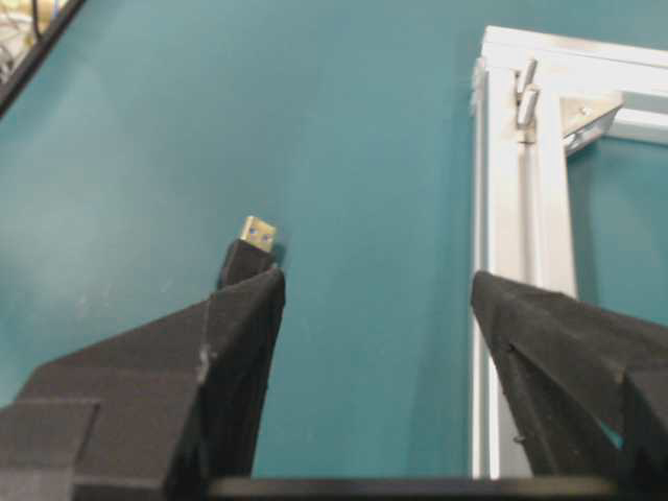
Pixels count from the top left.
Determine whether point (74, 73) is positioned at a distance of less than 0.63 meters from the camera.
Yes.
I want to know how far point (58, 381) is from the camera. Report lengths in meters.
Roughly 0.081 meters.
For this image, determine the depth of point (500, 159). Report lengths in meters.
Roughly 0.258 meters.
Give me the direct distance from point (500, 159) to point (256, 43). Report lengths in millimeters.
Roughly 142 millimeters.
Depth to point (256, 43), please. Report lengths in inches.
Roughly 13.0 inches.
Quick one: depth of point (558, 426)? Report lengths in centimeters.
Roughly 12.1 centimeters.
